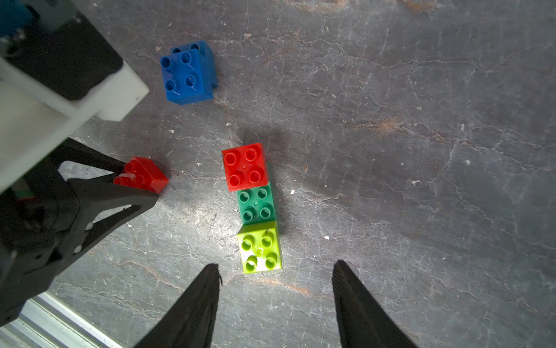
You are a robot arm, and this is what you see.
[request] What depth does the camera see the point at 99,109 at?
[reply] 11.0 centimeters
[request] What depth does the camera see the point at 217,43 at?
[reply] 18.6 centimeters
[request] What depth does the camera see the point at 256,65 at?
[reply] 18.5 centimeters
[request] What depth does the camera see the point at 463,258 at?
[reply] 18.2 centimeters
